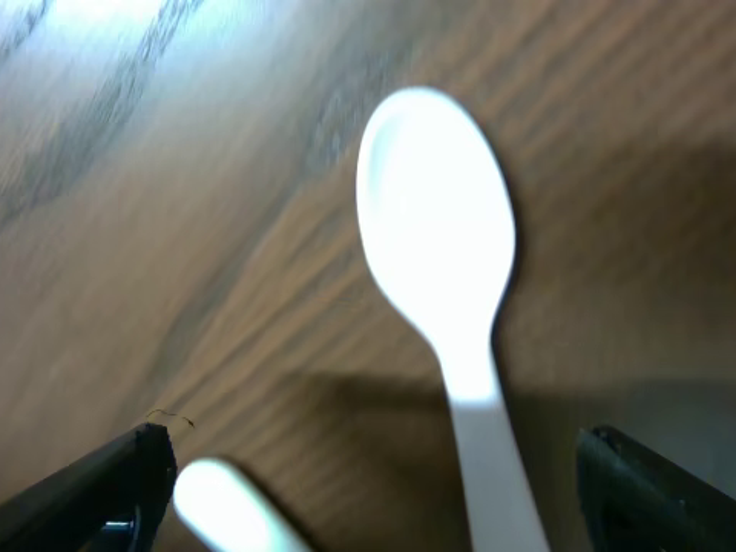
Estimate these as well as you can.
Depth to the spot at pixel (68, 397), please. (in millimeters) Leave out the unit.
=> 145
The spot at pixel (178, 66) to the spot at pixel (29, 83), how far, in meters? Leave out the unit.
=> 0.037
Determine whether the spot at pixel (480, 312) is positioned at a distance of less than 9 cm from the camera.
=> No
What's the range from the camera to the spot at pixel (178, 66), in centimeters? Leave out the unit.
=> 11.2
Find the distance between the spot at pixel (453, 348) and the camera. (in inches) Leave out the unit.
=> 5.0
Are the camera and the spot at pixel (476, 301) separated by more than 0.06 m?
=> Yes
